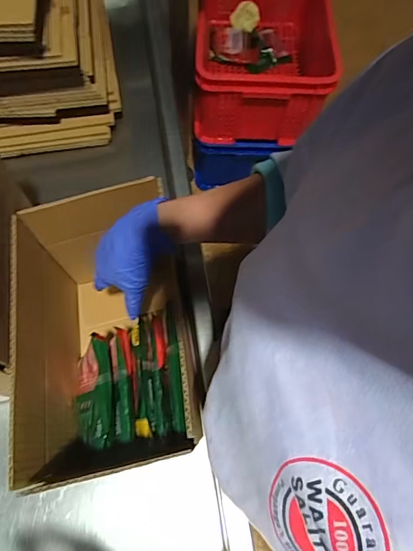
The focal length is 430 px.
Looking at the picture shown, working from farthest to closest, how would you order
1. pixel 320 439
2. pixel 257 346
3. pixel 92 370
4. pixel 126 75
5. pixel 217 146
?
pixel 217 146 > pixel 126 75 > pixel 92 370 > pixel 257 346 > pixel 320 439

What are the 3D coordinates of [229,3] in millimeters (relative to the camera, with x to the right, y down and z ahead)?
(70, -819, 1280)

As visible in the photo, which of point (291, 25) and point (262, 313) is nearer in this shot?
point (262, 313)

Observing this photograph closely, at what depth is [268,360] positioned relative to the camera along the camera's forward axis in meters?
0.271

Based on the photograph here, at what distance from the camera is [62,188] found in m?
0.829

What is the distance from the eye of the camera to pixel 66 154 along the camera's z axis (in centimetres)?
76.9

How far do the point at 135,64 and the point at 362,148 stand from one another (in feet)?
3.058

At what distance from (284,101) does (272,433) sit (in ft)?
3.263

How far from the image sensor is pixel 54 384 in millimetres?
497

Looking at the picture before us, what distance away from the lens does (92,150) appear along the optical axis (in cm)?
77.9

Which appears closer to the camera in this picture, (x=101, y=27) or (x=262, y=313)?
(x=262, y=313)

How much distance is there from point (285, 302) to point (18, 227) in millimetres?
333

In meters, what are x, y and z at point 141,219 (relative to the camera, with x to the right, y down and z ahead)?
(-0.062, -0.054, 0.409)

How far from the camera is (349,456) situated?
0.723 feet

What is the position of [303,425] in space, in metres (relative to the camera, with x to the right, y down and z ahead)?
(0.054, 0.083, 0.242)

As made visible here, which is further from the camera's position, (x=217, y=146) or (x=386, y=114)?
(x=217, y=146)

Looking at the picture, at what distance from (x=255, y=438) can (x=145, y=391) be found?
23.9 cm

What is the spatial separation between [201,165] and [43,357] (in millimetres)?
981

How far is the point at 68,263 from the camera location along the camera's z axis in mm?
611

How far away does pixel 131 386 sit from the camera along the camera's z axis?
1.630 ft

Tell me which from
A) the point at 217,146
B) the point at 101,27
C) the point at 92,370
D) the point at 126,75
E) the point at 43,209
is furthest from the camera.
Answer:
the point at 217,146

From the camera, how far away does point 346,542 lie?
0.209 m

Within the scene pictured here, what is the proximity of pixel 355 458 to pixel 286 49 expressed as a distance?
1.415m
